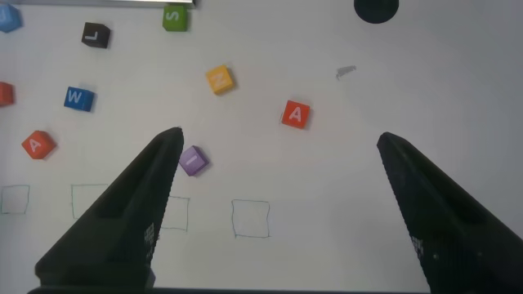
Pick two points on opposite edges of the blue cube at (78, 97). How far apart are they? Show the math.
True span ≈ 3.0 cm
Edges: (76, 109), (81, 89)
Span in the image = √((81 - 76)² + (109 - 89)²) = 21 px
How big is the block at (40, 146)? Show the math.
True span ≈ 3.4 cm
Edges: (29, 135), (47, 153)
Span in the image = √((47 - 29)² + (153 - 135)²) = 25 px
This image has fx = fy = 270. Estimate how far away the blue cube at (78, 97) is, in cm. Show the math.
Distance = focal length · true span / span in the image = 270 · 3.0 / 21 = 38.6 cm
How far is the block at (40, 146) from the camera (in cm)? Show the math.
Distance = focal length · true span / span in the image = 270 · 3.4 / 25 = 36.7 cm
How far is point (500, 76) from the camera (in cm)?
34.0
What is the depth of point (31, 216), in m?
0.378
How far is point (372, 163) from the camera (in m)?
0.345
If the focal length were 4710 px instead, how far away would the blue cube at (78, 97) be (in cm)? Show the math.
Distance = focal length · true span / span in the image = 4710 · 3.0 / 21 = 672.9 cm
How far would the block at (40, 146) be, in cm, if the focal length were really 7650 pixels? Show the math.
Distance = focal length · true span / span in the image = 7650 · 3.4 / 25 = 1040.4 cm
